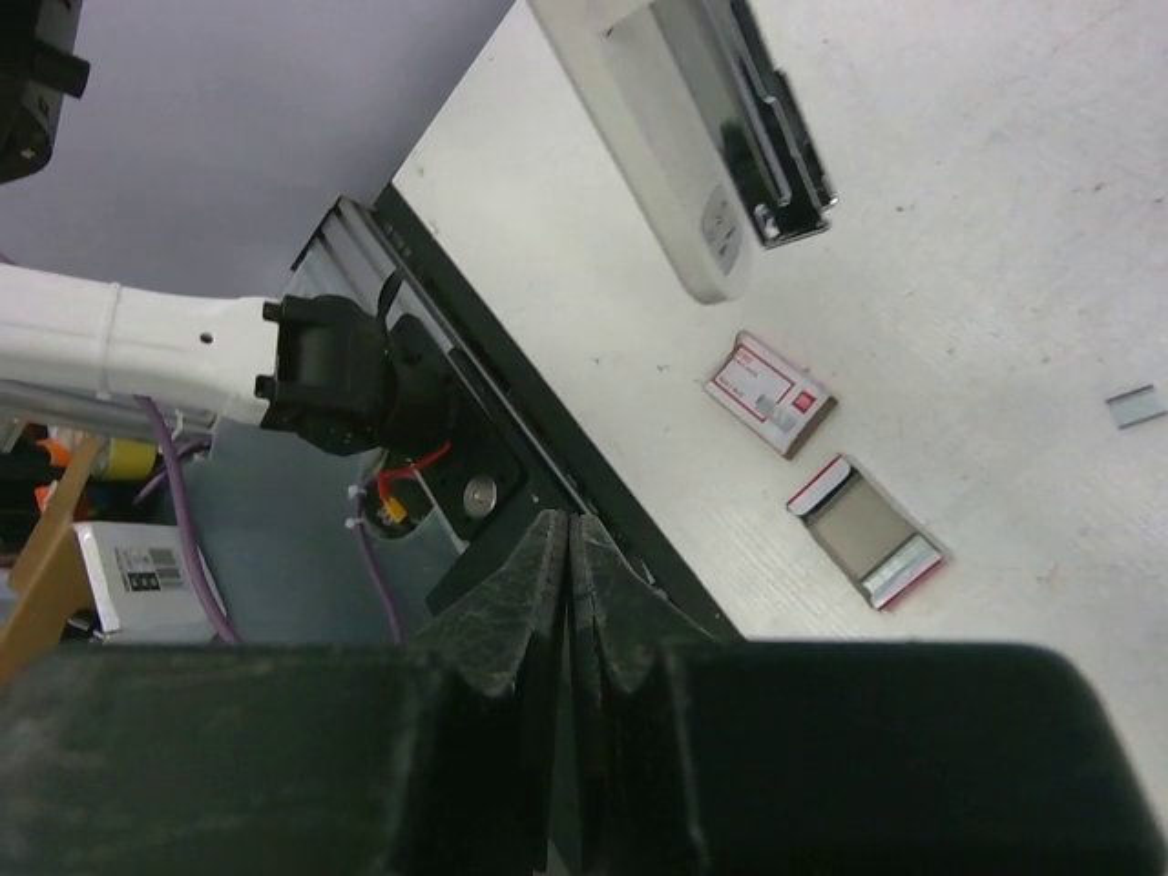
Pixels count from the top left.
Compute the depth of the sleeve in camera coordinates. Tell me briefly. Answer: Estimated at 342 mm.
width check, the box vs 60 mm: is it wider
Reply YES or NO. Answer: NO.
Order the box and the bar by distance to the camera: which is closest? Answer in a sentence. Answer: The closer one is the bar.
